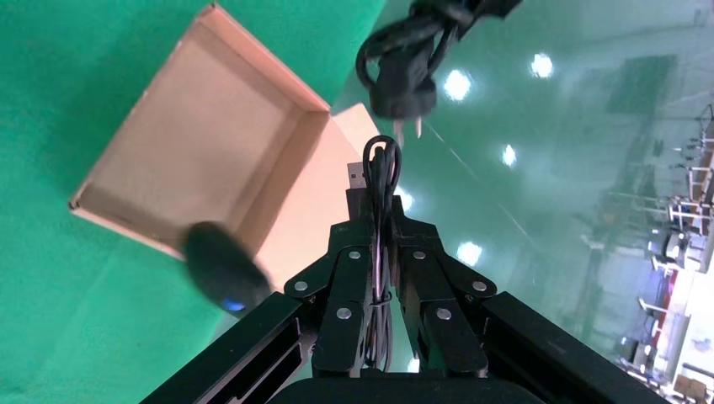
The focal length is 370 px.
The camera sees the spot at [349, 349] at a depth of 0.077 meters.
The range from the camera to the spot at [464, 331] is 0.082 meters.
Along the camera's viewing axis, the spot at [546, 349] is 0.079 meters out.
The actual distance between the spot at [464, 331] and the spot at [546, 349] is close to 0.017 meters.
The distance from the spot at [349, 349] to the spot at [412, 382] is 0.017 meters.
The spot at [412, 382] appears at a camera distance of 0.064 meters.
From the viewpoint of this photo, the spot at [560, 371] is 0.075 meters away.
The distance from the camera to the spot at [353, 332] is 0.082 meters.
